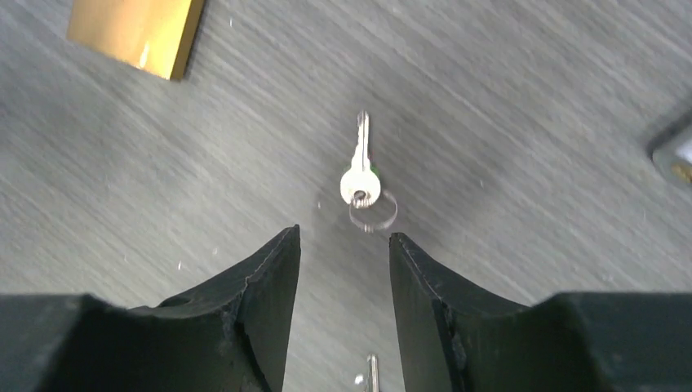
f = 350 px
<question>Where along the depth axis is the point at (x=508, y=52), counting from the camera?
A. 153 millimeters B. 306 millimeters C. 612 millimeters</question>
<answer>A. 153 millimeters</answer>
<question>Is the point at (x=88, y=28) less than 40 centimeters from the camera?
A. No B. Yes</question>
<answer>B. Yes</answer>
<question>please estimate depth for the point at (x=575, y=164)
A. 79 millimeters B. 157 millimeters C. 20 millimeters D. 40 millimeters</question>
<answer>B. 157 millimeters</answer>
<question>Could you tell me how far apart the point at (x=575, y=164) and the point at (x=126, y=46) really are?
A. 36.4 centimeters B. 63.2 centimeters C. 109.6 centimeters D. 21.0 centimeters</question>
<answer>D. 21.0 centimeters</answer>
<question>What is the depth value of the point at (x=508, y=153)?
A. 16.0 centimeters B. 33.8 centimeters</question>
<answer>A. 16.0 centimeters</answer>
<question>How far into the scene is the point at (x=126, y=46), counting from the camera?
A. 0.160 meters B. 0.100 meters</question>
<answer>A. 0.160 meters</answer>
